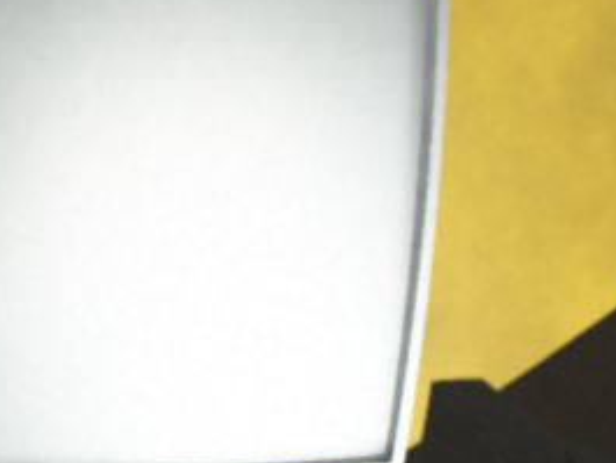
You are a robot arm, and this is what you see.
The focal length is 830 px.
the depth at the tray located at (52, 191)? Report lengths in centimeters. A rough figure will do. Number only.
29
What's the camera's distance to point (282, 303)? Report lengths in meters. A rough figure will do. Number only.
0.33
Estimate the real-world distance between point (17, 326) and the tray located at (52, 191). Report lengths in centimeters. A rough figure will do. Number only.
5
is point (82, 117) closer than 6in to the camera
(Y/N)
N
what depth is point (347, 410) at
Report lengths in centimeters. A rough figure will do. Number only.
35
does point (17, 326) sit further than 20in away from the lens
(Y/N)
N
